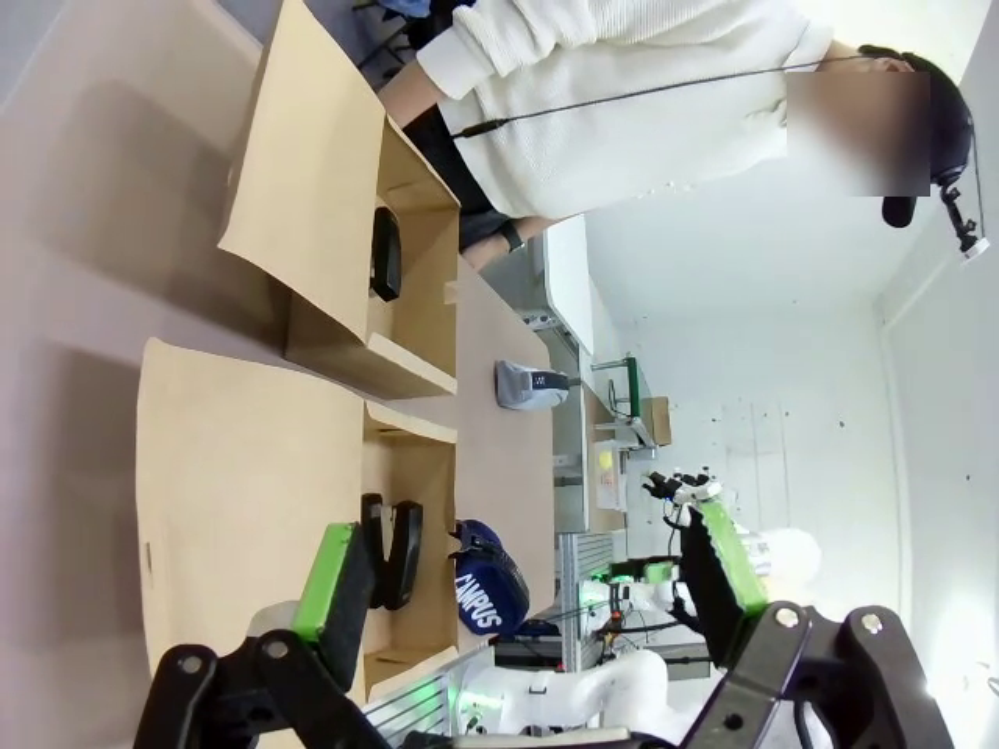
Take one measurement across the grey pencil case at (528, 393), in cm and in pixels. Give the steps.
Real span ≈ 7.9 cm
Opposite edges: (525, 411), (533, 368)
Apparent span = √((533 - 525)² + (411 - 368)²) = 44 px
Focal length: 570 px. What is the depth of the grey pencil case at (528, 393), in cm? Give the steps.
Distance = focal length · real span / apparent span = 570 · 7.9 / 44 = 102.3 cm
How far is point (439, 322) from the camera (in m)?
0.647
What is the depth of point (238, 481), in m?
0.302
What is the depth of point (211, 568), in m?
0.271
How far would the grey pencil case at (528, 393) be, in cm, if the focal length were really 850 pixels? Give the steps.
Distance = focal length · real span / apparent span = 850 · 7.9 / 44 = 152.6 cm
